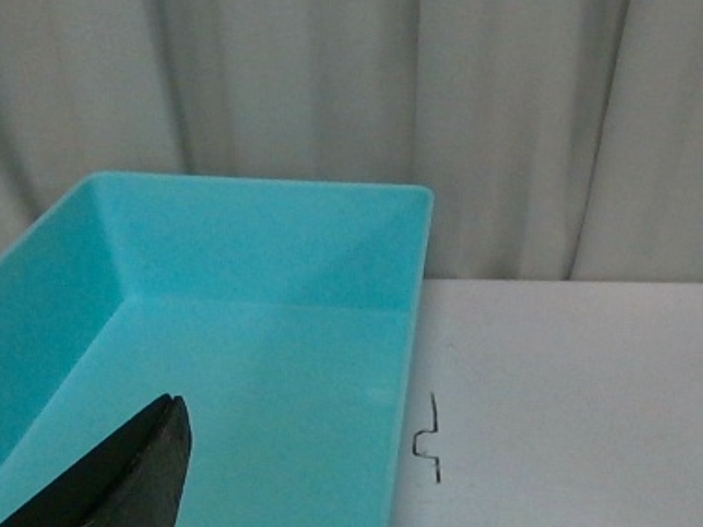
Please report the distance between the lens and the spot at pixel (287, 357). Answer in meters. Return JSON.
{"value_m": 0.505}
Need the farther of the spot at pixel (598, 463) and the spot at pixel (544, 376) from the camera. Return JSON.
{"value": "spot at pixel (544, 376)"}
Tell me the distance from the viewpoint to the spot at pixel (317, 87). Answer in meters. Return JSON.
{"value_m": 0.498}
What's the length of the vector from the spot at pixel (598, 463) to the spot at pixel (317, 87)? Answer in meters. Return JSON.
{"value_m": 0.297}
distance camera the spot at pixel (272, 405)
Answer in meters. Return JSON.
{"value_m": 0.466}
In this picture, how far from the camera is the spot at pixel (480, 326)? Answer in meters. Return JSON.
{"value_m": 0.533}
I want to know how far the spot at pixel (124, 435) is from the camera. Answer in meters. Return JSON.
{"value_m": 0.090}
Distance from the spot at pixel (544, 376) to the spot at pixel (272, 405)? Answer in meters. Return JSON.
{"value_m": 0.178}
